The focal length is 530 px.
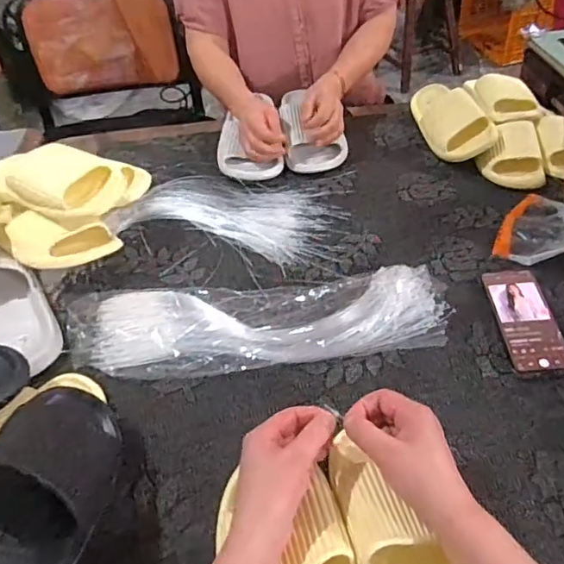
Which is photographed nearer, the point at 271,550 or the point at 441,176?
the point at 271,550

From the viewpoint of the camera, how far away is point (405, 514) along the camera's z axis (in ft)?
1.534

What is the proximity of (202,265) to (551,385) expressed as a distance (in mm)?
480

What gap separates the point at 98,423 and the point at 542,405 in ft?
1.512

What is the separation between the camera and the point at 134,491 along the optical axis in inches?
22.21

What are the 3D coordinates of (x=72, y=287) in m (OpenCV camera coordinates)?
(-0.281, 0.002, 0.770)

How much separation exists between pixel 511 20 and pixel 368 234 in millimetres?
2221

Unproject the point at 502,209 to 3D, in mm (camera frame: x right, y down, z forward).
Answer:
(354, -117, 806)

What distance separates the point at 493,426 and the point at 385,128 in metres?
0.625

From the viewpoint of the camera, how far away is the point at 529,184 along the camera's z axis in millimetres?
815

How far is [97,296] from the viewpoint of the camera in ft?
2.427

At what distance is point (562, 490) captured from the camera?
511 mm

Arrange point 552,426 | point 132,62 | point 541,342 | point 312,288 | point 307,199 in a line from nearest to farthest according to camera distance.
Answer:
point 552,426
point 541,342
point 312,288
point 307,199
point 132,62

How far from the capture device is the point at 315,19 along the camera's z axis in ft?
3.329

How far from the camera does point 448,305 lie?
66.1cm

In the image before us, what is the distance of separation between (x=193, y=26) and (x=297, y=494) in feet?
3.009

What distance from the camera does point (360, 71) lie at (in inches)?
38.34

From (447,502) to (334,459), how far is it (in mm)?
140

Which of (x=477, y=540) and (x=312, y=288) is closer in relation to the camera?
(x=477, y=540)

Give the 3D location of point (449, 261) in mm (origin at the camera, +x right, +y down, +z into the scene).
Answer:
(242, -30, 741)

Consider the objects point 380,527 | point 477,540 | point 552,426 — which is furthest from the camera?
point 552,426

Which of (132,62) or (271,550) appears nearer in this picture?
(271,550)

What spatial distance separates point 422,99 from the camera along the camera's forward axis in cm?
99.5
